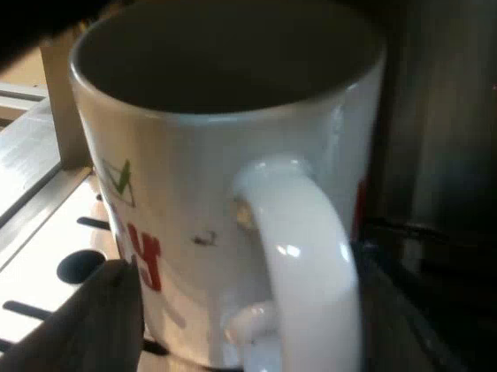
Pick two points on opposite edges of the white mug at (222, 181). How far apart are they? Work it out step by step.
True size ≈ 7.3 cm
Edges: (100, 181), (361, 181)
Size in the image = 361 - 100 = 261 px
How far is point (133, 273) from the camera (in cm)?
11.4
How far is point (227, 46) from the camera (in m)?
0.19
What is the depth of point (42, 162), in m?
0.29
